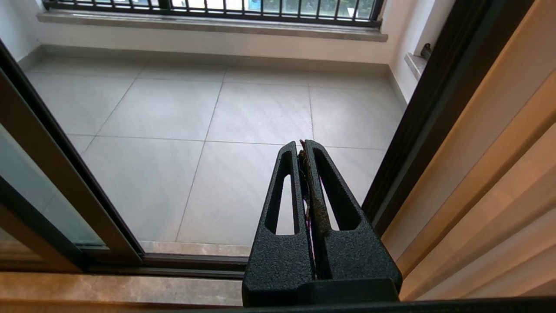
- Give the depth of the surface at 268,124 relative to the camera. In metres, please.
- Roughly 1.606 m from the viewpoint.
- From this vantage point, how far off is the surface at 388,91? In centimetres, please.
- I'd say 189.4 cm.
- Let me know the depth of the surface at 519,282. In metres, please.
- Its depth is about 0.399 m.
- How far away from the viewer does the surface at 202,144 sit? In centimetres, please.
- About 148.1 cm from the camera.
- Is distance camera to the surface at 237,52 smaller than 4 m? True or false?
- True
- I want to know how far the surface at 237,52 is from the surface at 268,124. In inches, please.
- It's about 27.4 in.
